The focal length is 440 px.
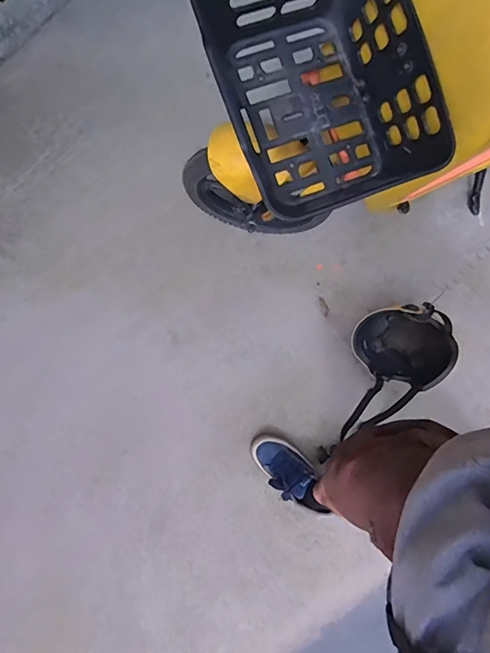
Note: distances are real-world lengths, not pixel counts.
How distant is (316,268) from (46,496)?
0.984 meters

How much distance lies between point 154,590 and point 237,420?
46.6 centimetres

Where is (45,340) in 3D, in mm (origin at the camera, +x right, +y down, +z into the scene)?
(-576, 39, 1289)

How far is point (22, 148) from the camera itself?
1376 mm

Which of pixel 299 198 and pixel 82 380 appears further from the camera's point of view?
pixel 82 380

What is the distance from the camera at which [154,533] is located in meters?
1.146

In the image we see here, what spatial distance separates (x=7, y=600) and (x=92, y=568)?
234 millimetres

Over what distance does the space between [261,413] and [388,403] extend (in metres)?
0.349

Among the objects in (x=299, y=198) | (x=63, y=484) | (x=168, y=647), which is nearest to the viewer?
(x=299, y=198)

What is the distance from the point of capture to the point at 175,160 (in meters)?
1.389

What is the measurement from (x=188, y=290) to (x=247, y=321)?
0.199m

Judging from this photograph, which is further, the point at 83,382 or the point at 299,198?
the point at 83,382

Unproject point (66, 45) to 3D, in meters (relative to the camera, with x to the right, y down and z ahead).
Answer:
(-0.592, -0.938, 1.464)

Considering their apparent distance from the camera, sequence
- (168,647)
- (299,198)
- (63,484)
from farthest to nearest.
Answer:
(63,484) → (168,647) → (299,198)

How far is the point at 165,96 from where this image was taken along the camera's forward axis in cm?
139.5

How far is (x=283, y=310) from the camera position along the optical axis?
4.182 ft

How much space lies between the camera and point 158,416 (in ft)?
4.003

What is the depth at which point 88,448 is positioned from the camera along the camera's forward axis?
122.3 centimetres

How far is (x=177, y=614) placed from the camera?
1114mm

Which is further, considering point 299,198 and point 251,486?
point 251,486

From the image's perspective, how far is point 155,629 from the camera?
3.649 ft

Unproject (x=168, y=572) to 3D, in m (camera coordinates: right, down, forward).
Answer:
(-0.192, 0.625, 1.129)

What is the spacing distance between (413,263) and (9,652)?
1.492 meters
